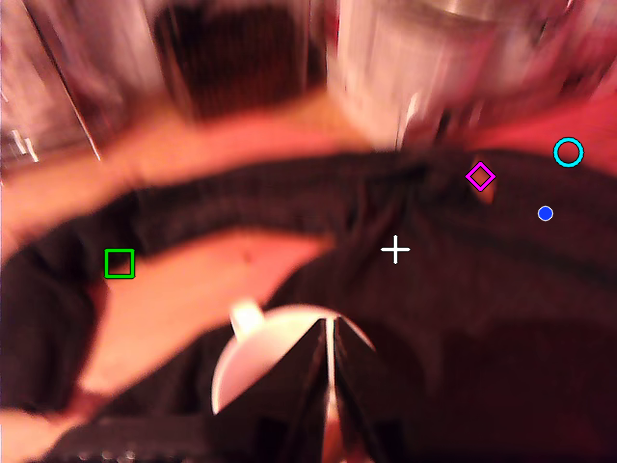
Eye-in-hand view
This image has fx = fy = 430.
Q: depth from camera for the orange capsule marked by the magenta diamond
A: 0.350m
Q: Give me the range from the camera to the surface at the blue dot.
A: 0.362m
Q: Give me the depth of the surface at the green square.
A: 0.334m
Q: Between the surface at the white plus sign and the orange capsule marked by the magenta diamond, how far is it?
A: 0.089m
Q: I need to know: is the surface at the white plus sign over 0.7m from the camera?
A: no
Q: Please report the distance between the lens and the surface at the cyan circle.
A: 0.440m
